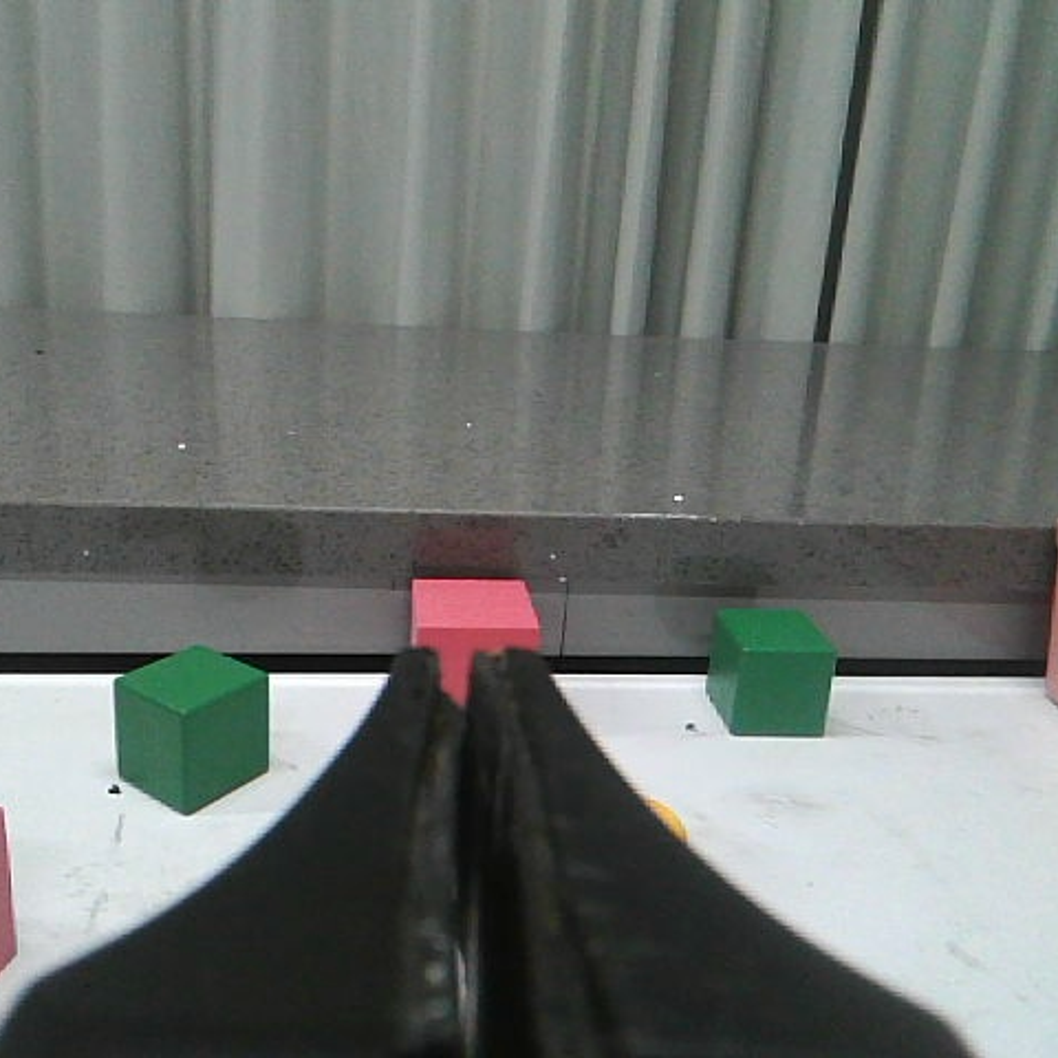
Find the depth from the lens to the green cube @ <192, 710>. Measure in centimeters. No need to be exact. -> About 45 centimeters
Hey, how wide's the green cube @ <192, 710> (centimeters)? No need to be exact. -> About 7 centimeters
